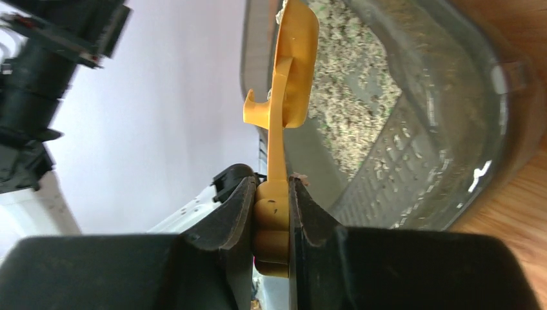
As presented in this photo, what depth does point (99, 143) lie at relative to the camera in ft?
2.226

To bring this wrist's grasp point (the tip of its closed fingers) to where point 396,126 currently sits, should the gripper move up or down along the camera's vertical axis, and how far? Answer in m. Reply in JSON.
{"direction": "up", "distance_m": 0.034}

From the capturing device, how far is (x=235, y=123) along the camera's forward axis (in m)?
0.766

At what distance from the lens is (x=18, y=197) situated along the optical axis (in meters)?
0.358

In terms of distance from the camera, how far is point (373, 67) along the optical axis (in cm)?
28.7

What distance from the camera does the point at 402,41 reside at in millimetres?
147

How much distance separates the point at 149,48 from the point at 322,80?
47.6 cm

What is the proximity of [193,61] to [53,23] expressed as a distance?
1.329 feet

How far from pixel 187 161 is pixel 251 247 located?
2.237 ft

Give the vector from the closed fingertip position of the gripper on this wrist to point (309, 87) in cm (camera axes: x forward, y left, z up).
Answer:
(5.9, -3.0, 6.7)

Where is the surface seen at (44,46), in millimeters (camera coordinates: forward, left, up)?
(312, 257, 121)

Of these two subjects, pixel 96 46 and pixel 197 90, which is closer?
pixel 96 46

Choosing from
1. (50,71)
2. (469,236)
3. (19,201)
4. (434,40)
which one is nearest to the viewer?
(469,236)

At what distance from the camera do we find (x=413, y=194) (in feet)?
0.523

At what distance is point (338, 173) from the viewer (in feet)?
1.205

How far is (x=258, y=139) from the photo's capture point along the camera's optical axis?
0.798 m

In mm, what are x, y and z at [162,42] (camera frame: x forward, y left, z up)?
(659, 260, 264)

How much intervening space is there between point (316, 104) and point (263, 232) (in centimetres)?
33.2

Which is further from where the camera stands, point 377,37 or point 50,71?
point 50,71

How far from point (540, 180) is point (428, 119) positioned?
8.6 centimetres

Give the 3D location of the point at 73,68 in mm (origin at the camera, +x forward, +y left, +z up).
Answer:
(341, 245, 106)

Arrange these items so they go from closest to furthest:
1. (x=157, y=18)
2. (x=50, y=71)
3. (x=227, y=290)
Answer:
(x=227, y=290) < (x=50, y=71) < (x=157, y=18)

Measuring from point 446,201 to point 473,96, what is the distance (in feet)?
0.178

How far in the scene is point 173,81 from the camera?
690mm

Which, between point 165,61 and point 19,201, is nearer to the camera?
point 19,201

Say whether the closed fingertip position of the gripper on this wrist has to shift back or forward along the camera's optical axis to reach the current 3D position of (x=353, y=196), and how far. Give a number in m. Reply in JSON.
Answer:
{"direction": "forward", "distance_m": 0.077}

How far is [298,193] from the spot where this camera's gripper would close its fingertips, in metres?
0.035
